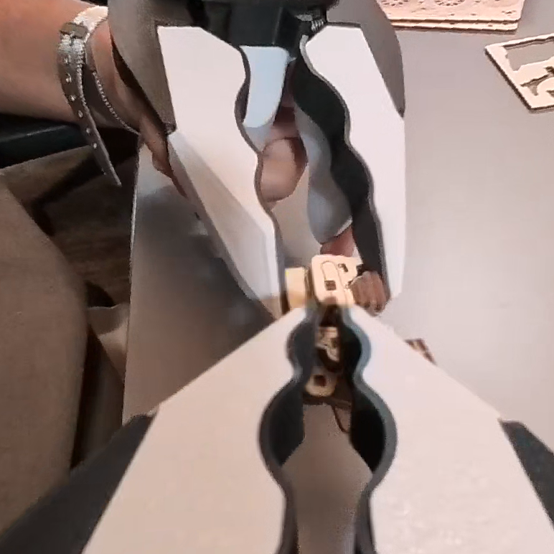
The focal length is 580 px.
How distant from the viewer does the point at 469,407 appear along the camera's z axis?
92 mm

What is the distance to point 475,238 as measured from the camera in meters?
0.29

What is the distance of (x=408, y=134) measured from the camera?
0.37m

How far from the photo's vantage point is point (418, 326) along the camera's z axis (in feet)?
0.84

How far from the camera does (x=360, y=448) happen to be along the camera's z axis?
0.353ft

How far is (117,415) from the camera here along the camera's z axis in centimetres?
26.6

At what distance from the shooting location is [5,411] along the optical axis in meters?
0.23
